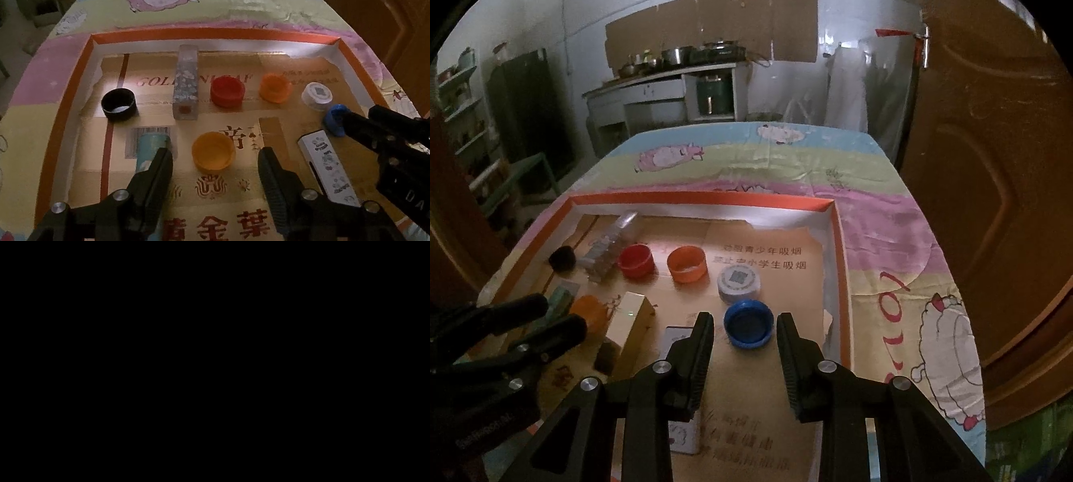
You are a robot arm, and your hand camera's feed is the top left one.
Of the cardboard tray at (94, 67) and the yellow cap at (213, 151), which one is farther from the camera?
The cardboard tray
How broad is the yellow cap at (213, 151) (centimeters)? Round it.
3 centimeters
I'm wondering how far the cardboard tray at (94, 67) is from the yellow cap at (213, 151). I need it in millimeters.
151 millimeters
